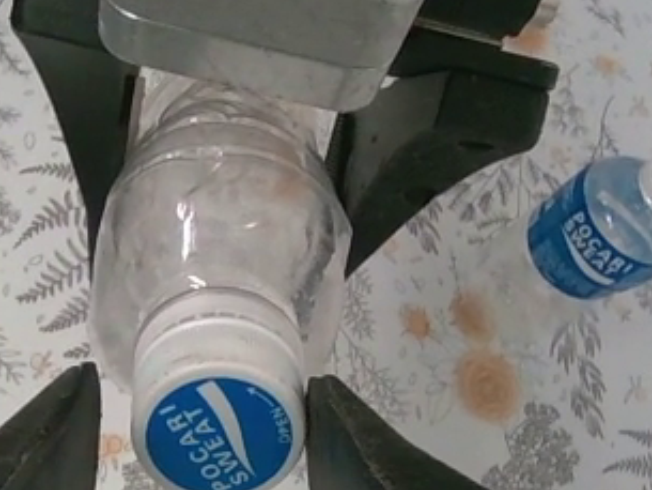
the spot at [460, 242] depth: 0.526 meters
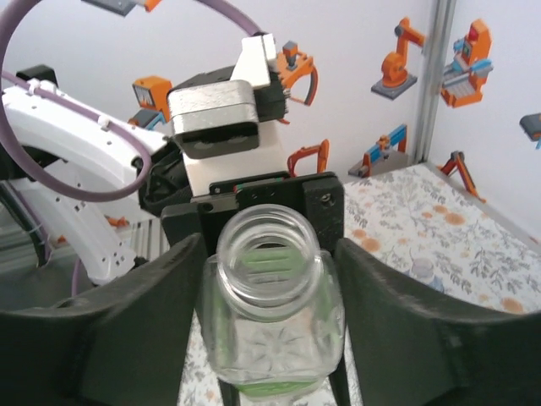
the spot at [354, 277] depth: 0.115 meters
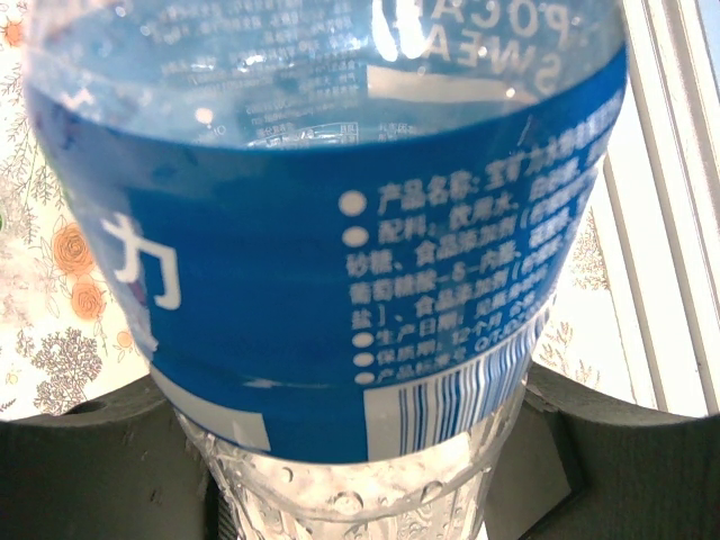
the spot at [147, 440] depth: 0.066 meters
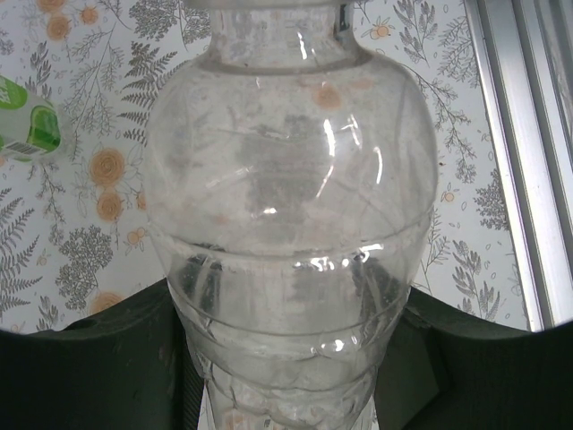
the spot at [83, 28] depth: 0.382 meters
